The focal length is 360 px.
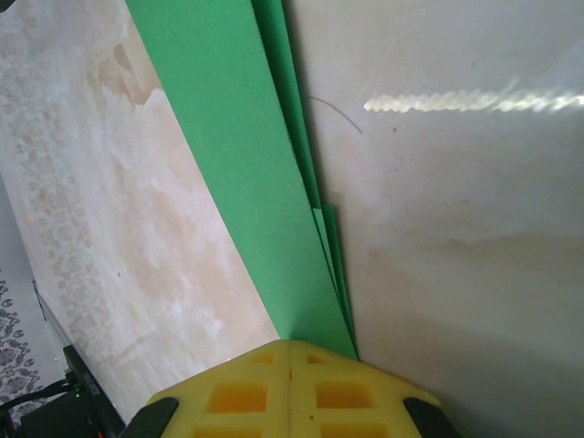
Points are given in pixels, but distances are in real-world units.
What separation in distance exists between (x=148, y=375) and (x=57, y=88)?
0.538 feet

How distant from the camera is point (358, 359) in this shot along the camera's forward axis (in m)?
0.077

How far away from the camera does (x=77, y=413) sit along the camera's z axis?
35.5 cm

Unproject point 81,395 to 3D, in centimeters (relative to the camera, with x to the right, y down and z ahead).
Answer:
(-21.4, 17.6, 36.1)

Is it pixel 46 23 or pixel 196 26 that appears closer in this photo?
pixel 196 26

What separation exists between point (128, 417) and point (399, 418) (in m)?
0.311

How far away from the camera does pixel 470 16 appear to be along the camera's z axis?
0.045 meters

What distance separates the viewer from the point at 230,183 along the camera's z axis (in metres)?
0.090

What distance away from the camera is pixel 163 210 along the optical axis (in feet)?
0.418

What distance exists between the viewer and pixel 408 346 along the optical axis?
0.066 m

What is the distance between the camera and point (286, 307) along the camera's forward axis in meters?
0.089

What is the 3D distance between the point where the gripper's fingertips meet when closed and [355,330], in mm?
26

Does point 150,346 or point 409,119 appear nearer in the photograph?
point 409,119

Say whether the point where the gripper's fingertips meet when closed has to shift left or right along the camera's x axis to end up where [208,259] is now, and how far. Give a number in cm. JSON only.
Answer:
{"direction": "left", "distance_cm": 2.7}

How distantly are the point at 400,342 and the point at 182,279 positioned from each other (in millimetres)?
89

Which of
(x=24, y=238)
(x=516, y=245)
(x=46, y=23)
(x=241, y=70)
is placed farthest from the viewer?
(x=24, y=238)

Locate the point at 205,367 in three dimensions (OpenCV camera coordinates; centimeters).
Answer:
(-3.4, 5.7, 14.1)

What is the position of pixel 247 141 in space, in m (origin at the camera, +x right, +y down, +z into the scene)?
(-0.010, -0.018, 0.080)

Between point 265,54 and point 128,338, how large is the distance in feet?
0.671

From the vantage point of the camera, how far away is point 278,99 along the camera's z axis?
7.0cm

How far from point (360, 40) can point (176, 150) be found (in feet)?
0.229

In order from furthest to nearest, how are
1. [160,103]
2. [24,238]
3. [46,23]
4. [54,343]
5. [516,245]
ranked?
1. [54,343]
2. [24,238]
3. [46,23]
4. [160,103]
5. [516,245]

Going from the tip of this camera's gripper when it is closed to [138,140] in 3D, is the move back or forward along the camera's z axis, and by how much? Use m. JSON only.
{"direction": "forward", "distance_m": 0.033}

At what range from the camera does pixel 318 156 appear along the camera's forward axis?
2.72 inches

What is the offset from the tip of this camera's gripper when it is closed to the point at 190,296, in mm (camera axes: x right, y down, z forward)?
(-38, -8, 39)

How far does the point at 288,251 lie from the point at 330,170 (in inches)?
0.90

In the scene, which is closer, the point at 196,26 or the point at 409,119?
the point at 409,119
